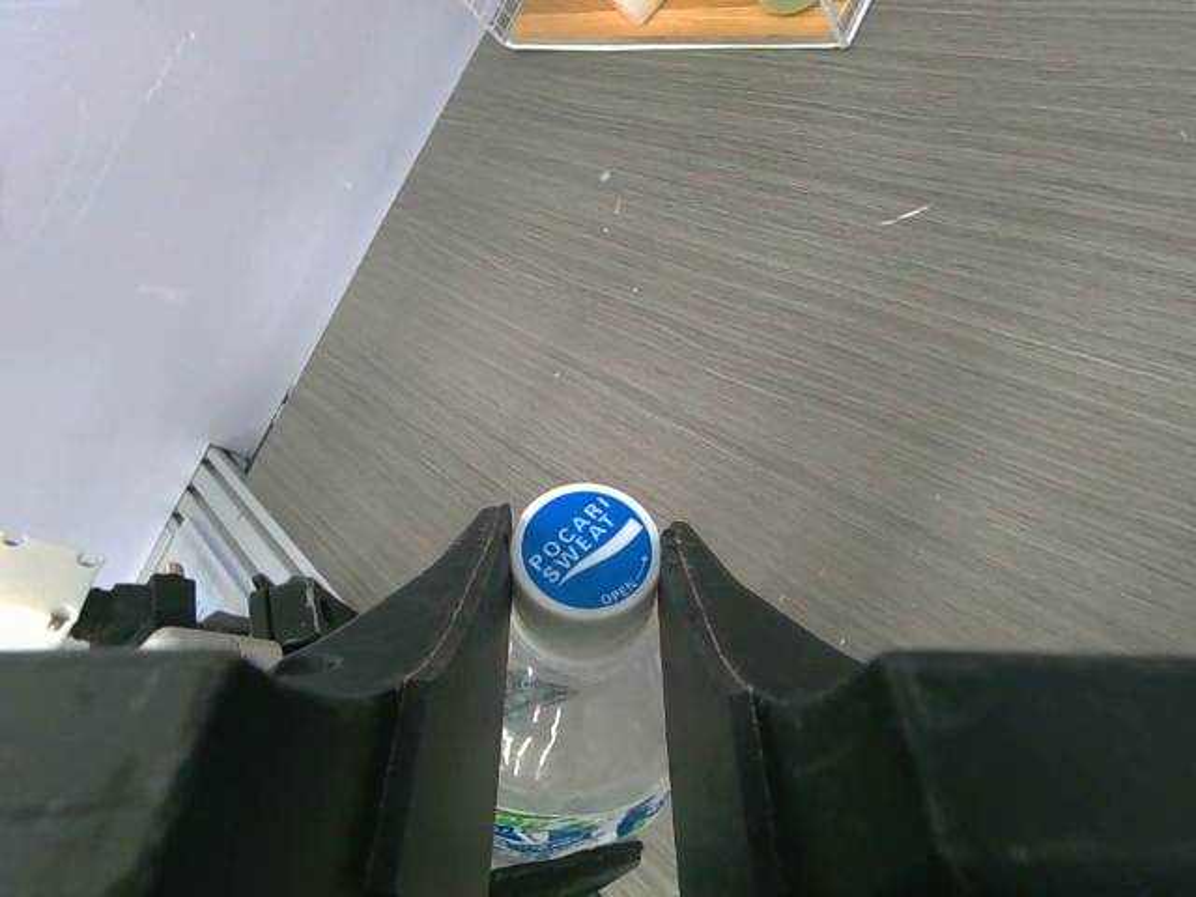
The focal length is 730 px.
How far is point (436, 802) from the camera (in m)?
0.078
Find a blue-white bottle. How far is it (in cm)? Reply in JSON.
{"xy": [583, 767], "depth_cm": 16.0}
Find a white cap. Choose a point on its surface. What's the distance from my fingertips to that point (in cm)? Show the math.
Where the fingertips would meet: pixel (586, 536), depth ≈ 14.9 cm
White cap: pixel (587, 541), depth ≈ 13.4 cm
Ahead = object depth − fingertip depth = 13.4 − 14.9 = -1.5 cm
Right of the fingertips ≈ 0.0 cm
Down from the fingertips ≈ -0.1 cm
Distance = √(ahead² + right² + down²) = √((-1.5)² + 0.0² + (-0.1)²) = 1.5 cm
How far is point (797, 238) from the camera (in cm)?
39.8
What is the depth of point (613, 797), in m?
0.165
